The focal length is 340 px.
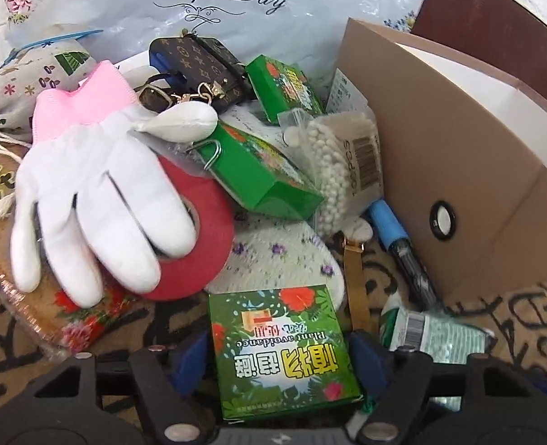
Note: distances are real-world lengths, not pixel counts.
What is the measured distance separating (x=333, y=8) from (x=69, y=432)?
0.394 m

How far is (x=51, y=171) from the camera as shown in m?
0.154

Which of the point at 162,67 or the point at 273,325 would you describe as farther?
the point at 162,67

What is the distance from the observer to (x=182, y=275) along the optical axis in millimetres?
161

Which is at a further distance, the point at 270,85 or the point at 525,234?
the point at 270,85

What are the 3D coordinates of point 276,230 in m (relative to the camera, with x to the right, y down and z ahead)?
(0.002, 0.005, 0.205)

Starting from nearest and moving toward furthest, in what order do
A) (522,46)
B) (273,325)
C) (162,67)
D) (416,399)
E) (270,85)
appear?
(416,399) < (273,325) < (162,67) < (270,85) < (522,46)

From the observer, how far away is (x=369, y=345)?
0.387 ft

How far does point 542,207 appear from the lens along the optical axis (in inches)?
5.34

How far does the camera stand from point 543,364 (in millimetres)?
167

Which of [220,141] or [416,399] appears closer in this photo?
[416,399]

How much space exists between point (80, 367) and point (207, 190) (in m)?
0.112

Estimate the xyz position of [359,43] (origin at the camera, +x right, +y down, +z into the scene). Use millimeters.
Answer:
(78, -170, 277)

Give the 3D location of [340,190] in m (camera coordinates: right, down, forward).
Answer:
(0.042, -0.020, 0.207)

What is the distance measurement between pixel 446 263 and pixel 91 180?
0.687ft

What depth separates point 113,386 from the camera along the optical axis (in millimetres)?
83

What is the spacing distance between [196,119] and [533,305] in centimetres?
28.5

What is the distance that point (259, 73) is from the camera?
25.5 cm

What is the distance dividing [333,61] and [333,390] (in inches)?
13.66

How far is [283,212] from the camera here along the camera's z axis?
182 millimetres

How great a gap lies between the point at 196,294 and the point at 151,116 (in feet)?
0.353

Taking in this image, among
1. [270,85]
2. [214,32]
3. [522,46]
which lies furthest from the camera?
[522,46]

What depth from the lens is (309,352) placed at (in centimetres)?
13.2
